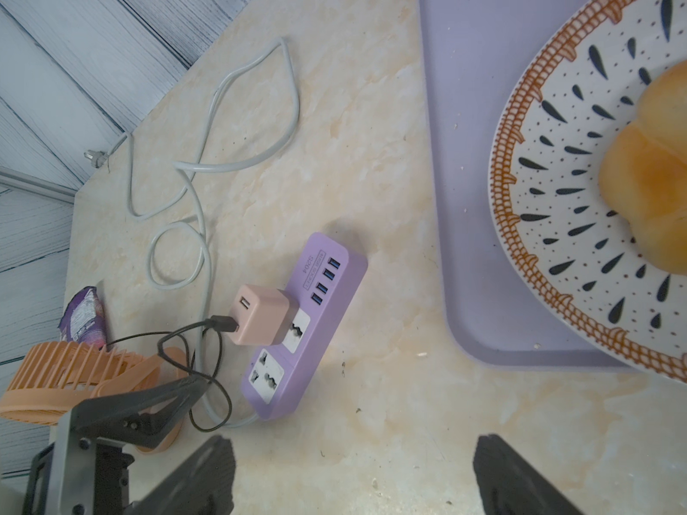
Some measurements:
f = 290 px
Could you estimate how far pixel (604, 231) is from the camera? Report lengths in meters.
Roughly 0.156m
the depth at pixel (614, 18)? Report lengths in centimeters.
Roughly 16.0cm
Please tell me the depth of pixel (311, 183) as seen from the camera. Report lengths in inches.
Roughly 12.0in
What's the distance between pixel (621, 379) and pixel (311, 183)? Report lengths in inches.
Roughly 10.9in
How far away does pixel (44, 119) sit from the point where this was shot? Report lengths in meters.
Roughly 0.590m
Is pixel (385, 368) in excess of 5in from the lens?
Yep
